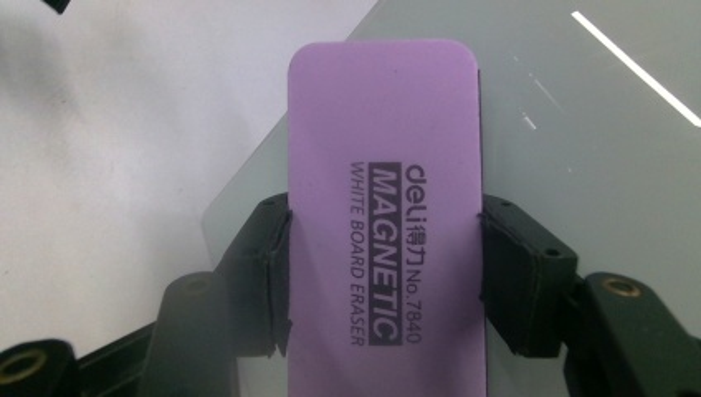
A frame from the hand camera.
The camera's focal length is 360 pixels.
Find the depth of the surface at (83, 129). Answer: Depth: 231 mm.
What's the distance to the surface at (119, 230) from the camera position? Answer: Looks like 207 mm.
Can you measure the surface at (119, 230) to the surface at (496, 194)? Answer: Estimated: 204 mm.
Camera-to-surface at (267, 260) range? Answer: Somewhere near 67 mm.
